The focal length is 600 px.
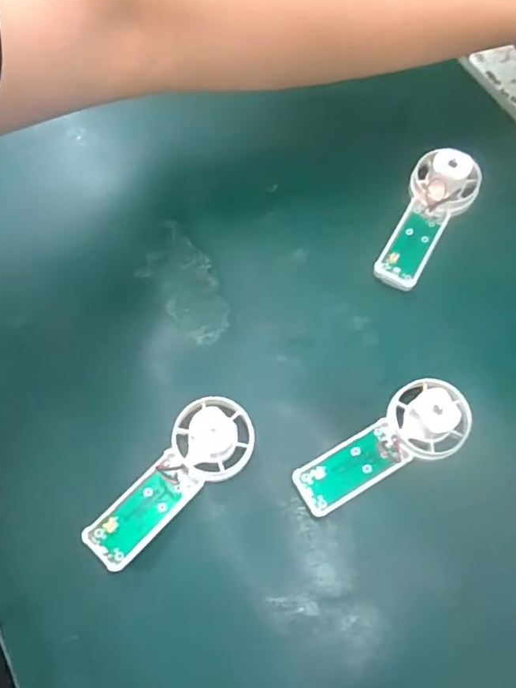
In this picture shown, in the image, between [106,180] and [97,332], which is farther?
[106,180]

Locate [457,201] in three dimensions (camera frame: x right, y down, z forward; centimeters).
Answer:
(11.7, -8.4, 34.6)

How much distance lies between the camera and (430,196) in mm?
344

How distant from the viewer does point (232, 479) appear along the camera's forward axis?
301mm

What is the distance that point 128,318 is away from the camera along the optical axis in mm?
339

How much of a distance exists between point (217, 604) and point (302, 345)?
5.37 inches

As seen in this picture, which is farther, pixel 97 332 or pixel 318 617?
pixel 97 332

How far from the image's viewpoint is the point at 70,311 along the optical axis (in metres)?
0.344

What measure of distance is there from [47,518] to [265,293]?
0.163 metres

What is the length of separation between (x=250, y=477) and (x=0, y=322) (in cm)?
16.9

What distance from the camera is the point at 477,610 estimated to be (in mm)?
280

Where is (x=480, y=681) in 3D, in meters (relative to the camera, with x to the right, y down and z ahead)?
(0.098, 0.149, 0.269)

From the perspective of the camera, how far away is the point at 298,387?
0.319 m

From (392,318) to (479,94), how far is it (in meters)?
0.178

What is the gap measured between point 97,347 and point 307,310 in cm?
12.0

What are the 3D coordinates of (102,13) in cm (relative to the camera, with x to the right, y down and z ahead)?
(-6.9, -14.5, 25.7)

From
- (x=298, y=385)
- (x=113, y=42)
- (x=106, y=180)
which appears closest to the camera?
(x=113, y=42)

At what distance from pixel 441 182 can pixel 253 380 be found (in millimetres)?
157

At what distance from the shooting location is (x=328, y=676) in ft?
0.913

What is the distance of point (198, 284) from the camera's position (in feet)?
1.128

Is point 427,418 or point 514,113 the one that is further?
point 514,113

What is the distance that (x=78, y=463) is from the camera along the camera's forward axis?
0.310 metres

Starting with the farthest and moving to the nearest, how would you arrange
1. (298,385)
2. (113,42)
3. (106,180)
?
(106,180) → (298,385) → (113,42)
